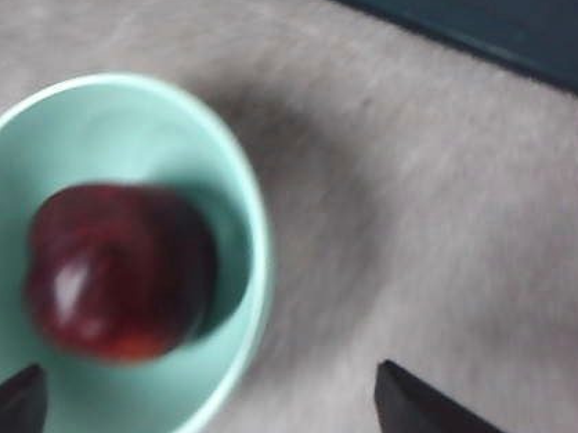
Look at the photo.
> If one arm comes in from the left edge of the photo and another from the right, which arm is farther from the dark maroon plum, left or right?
right
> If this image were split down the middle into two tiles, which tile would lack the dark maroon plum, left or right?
right
